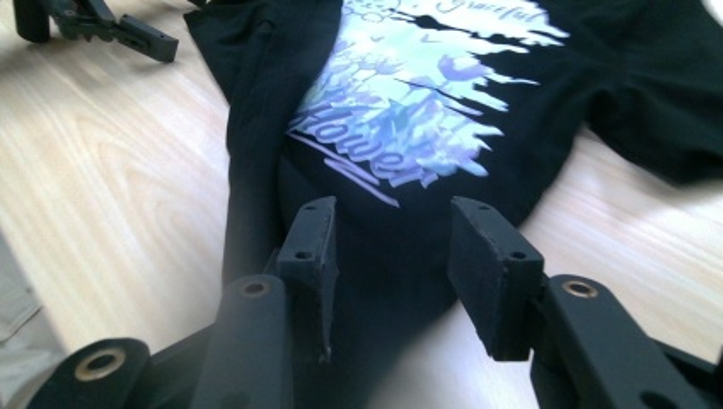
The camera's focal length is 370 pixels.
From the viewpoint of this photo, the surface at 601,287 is 68 mm away.
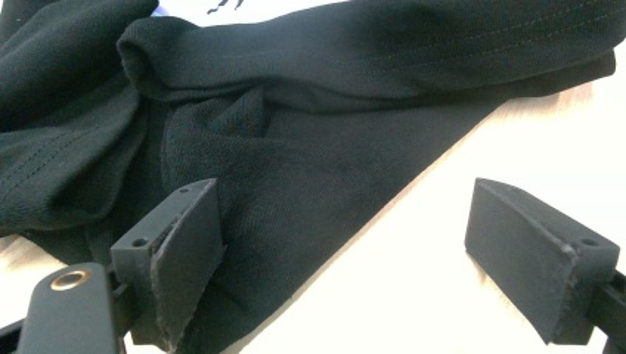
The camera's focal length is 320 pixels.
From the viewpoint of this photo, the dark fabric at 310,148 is 100 mm away.
